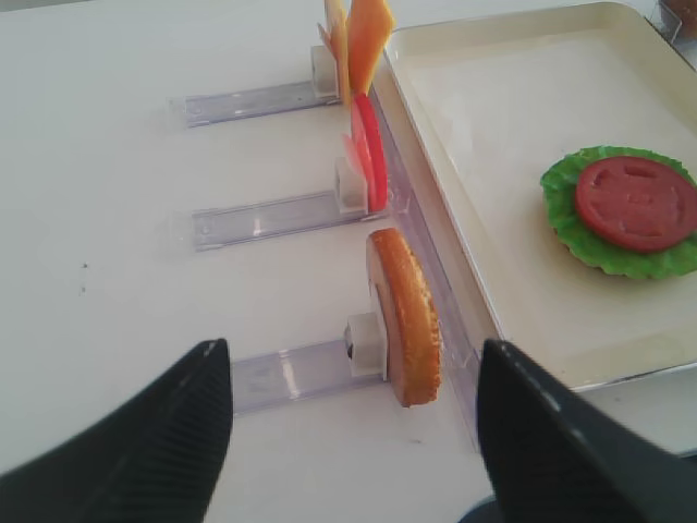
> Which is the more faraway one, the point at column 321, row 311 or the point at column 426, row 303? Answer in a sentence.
Of the two, the point at column 321, row 311 and the point at column 426, row 303, the farther is the point at column 321, row 311.
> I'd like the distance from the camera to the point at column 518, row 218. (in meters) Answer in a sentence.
The depth of the point at column 518, row 218 is 0.396 metres.
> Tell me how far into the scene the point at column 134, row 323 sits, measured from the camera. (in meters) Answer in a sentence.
The camera sees the point at column 134, row 323 at a depth of 0.364 metres.
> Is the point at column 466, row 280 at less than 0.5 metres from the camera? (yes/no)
Yes.
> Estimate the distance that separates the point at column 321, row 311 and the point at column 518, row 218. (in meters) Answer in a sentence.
The vector from the point at column 321, row 311 to the point at column 518, row 218 has a length of 0.161 metres.
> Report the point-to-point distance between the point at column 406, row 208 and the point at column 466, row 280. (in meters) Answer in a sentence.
The distance separating the point at column 406, row 208 and the point at column 466, row 280 is roughly 0.076 metres.
